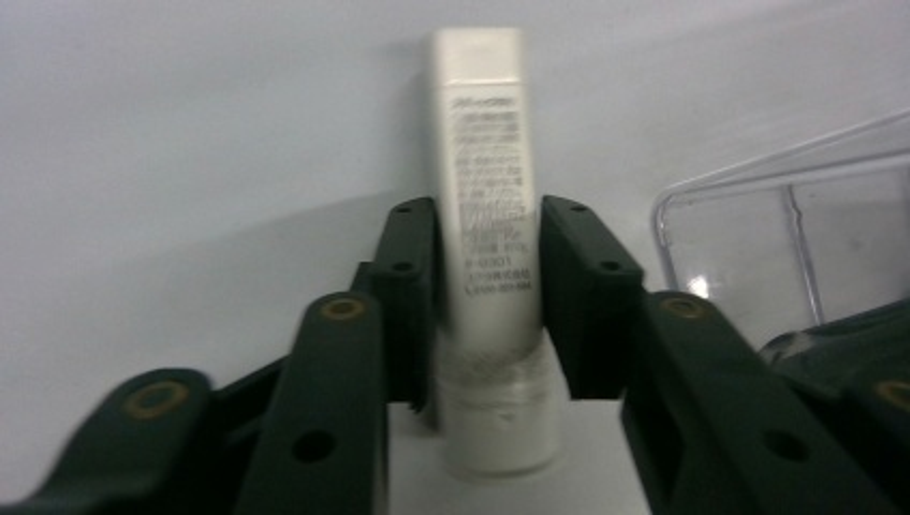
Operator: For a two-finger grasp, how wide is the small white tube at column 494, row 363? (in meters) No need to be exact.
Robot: About 0.02 meters.
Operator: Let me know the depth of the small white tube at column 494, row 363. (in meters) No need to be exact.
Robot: About 0.09 meters.
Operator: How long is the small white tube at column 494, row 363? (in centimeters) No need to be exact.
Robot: About 8 centimeters.
